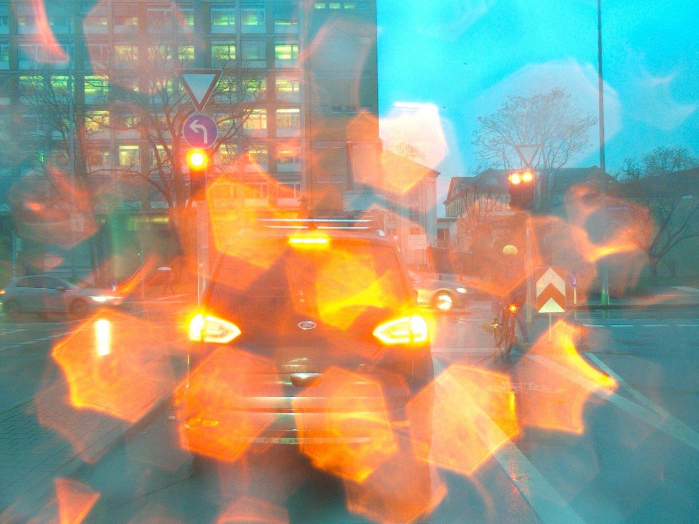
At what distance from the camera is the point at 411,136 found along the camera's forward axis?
52.0 ft

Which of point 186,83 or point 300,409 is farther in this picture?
point 186,83

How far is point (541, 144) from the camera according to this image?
15.4 m

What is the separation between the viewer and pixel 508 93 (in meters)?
15.4

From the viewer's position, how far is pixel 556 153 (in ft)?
50.3

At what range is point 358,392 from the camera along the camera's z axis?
470 cm

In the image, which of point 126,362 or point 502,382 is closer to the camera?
point 126,362

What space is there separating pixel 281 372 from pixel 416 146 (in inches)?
461

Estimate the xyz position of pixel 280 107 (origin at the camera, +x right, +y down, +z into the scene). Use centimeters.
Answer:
(-121, -259, 1269)

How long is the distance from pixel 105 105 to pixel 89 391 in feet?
19.8

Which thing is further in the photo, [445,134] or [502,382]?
[445,134]

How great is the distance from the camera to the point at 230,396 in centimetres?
464

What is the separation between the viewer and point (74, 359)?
11900 mm

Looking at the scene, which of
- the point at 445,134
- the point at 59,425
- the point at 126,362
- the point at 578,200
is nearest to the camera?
the point at 59,425

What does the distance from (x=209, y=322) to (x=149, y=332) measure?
803 centimetres

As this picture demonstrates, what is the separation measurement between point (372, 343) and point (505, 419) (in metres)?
8.21

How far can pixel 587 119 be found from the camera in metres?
15.0

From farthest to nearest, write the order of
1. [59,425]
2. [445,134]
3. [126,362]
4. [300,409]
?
[445,134] → [126,362] → [59,425] → [300,409]

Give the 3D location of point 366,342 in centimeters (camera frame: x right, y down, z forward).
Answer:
(11, 50, 470)

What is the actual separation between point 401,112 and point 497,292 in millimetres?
5252

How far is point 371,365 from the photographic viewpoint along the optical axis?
4.73 meters

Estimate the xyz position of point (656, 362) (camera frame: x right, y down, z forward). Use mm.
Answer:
(5100, 1594, 11843)

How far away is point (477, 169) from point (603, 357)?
3755 mm
